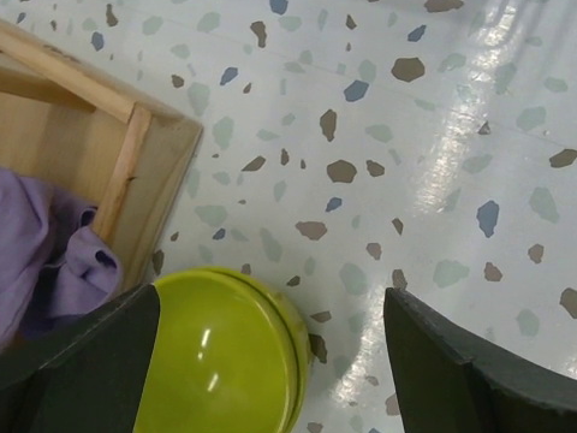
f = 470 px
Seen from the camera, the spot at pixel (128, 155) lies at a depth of 289mm.
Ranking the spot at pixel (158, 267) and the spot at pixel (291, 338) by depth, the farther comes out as the spot at pixel (158, 267).
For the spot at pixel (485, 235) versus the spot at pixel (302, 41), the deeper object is the spot at pixel (302, 41).
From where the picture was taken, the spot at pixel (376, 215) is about 280mm away.
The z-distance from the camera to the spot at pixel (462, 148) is 260mm.
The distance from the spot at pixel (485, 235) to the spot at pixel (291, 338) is 120mm.
